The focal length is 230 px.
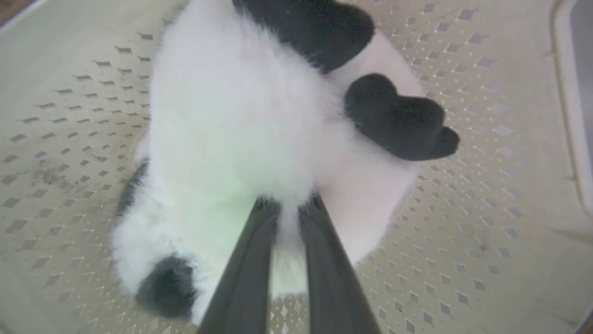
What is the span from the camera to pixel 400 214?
0.700 ft

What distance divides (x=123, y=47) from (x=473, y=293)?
0.789 ft

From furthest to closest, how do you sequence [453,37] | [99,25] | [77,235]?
[77,235] → [453,37] → [99,25]

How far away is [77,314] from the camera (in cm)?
13.9

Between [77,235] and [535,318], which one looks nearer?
[535,318]

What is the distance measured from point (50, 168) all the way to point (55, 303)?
8.6cm

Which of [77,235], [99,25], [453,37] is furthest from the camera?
[77,235]

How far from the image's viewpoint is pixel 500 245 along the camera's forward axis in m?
0.13

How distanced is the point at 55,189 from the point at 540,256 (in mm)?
297

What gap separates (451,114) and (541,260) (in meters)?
0.09

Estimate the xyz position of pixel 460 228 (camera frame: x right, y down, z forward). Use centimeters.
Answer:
(11.9, 4.6, 15.8)

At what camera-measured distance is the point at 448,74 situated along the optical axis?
13.2 cm

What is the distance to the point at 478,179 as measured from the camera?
0.477 ft

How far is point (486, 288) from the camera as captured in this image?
131 mm

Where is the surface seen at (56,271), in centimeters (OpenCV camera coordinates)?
(-15.2, 6.9, 13.7)

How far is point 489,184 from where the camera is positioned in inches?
5.45

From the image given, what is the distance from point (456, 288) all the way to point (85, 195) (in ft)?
0.90

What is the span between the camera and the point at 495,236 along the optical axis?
0.14 metres

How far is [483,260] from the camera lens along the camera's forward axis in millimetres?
138

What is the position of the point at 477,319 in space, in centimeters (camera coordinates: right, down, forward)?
(10.8, 9.2, 12.6)

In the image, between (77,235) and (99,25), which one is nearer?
(99,25)

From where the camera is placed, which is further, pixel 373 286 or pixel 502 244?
pixel 373 286

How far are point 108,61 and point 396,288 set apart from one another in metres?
0.24
